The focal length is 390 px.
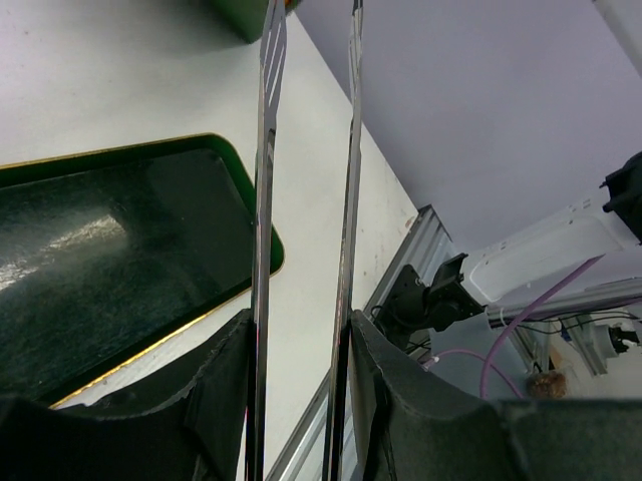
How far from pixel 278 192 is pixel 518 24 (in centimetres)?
45.9

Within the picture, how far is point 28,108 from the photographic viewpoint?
13.52 inches

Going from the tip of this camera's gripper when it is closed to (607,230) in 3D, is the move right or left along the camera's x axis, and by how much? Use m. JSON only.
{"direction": "right", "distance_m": 0.292}

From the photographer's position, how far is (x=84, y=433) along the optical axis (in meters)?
0.040

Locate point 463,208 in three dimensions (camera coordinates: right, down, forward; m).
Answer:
(0.285, -0.072, 0.815)

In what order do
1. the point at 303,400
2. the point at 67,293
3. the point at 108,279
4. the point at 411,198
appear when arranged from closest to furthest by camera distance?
the point at 67,293
the point at 108,279
the point at 303,400
the point at 411,198

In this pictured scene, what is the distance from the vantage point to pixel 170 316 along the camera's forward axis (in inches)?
14.91

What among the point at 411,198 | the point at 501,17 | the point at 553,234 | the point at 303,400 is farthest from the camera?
the point at 411,198

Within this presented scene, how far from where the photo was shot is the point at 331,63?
0.758m

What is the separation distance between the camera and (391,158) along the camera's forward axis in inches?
32.52

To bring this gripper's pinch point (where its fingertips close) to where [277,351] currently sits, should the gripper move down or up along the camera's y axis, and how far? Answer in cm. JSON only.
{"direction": "down", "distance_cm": 10.2}

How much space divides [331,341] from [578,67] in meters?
0.559

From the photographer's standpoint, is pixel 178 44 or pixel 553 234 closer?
pixel 553 234

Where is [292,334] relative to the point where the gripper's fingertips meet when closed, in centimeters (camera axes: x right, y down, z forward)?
(-3.5, 8.8, 33.6)

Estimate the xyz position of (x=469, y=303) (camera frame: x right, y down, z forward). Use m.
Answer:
(0.191, 0.080, 0.523)

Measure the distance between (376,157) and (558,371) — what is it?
2.171ft

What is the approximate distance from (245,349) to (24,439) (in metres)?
0.084

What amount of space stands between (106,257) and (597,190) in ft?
1.649

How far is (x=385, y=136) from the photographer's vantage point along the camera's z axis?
2.640ft

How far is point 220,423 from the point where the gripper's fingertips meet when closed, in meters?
0.066

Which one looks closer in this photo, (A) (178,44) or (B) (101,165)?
(B) (101,165)

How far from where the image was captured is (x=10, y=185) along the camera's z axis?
31.6 cm

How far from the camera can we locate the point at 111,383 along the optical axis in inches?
12.86

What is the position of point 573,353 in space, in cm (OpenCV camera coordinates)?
(82.8, 36.9, 130.3)

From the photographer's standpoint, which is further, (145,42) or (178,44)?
(178,44)

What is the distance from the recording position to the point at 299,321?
0.498m

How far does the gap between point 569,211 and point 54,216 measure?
511 mm
